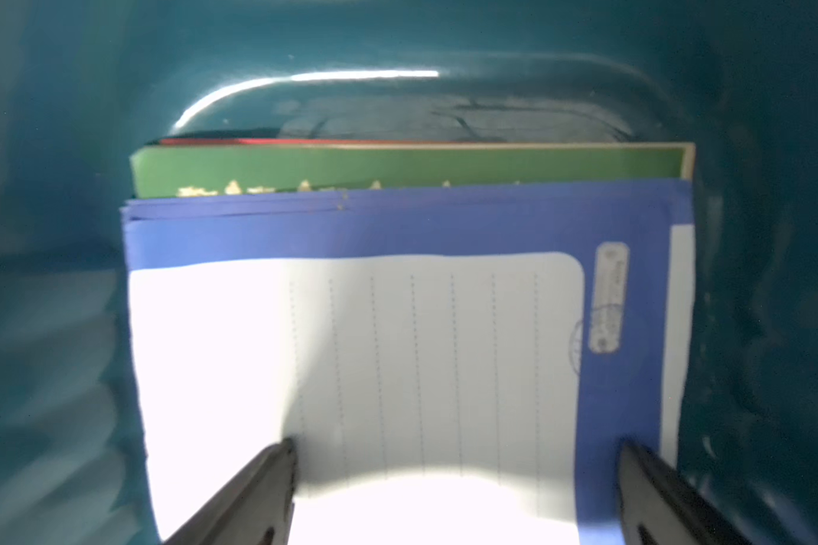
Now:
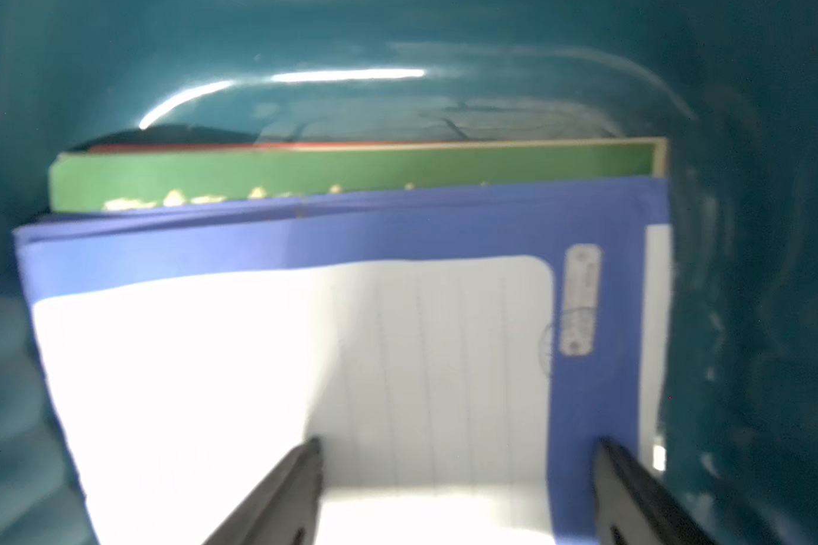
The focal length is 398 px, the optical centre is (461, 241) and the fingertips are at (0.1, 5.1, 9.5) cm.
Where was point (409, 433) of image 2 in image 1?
[438, 422]
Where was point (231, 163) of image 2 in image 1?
[283, 157]
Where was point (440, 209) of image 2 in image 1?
[477, 206]
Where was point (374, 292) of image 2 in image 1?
[411, 284]
